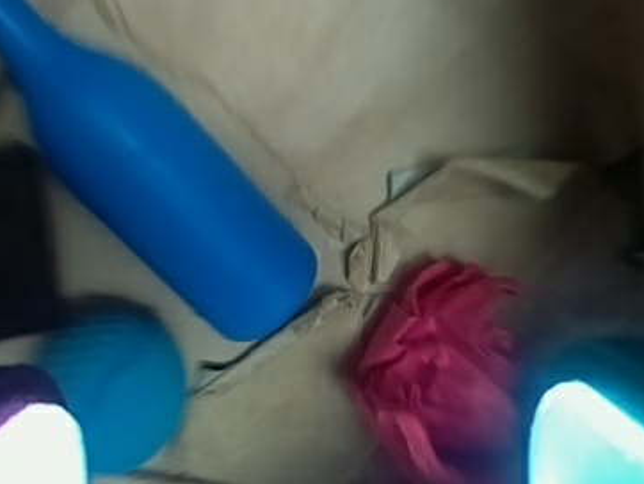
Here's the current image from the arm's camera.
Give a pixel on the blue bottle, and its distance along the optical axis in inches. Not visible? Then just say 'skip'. (139,178), 5.1 inches
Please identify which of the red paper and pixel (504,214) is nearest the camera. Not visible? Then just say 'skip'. red paper
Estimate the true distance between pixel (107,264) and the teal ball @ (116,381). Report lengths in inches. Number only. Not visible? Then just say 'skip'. 1.3
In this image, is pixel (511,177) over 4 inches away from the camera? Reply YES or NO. YES
